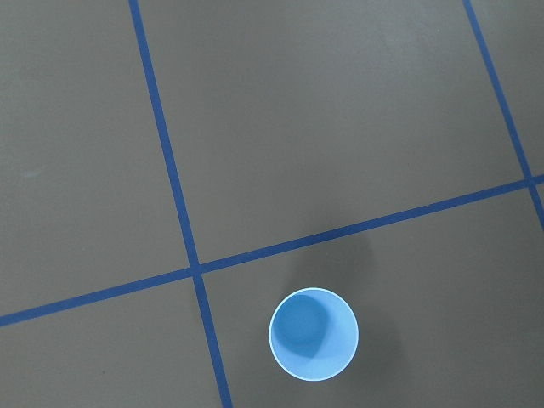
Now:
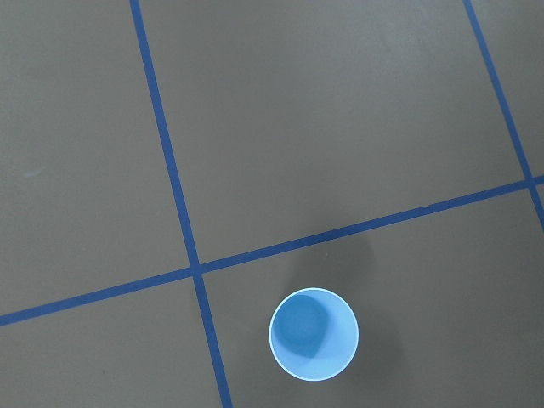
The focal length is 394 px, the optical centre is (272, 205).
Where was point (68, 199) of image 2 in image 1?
[59, 199]
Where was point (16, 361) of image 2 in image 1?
[10, 356]
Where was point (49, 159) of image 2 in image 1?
[41, 161]
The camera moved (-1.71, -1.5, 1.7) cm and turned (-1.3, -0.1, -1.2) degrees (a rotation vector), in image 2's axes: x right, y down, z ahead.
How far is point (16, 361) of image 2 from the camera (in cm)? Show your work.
In image 1: (10, 356)
Lens distortion: small
Corrected for the turn = (10, 356) rotated by (1.3, 0.1, 1.2) degrees = (10, 340)
Disparity in y = 340 - 361 = -21 px
Pixels from centre = 340 - 205 = 135 px
Depth = (focal length × move down - pixels from centre × move ahead) / disparity = (394 × (-1.5) - 135 × 1.7) / (-21) = (-591 - 229.5) / (-21) = -820.5 / (-21) = 39.1 cm
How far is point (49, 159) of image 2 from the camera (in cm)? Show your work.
In image 1: (41, 161)
Lens distortion: small
Corrected for the turn = (41, 161) rotated by (1.3, 0.1, 1.2) degrees = (42, 147)
Disparity in y = 147 - 159 = -12 px
Pixels from centre = 147 - 205 = -58 px
Depth = (focal length × move down - pixels from centre × move ahead) / disparity = (394 × (-1.5) - (-58) × 1.7) / (-12) = (-591 - (-98.6)) / (-12) = -492.4 / (-12) = 41.0 cm
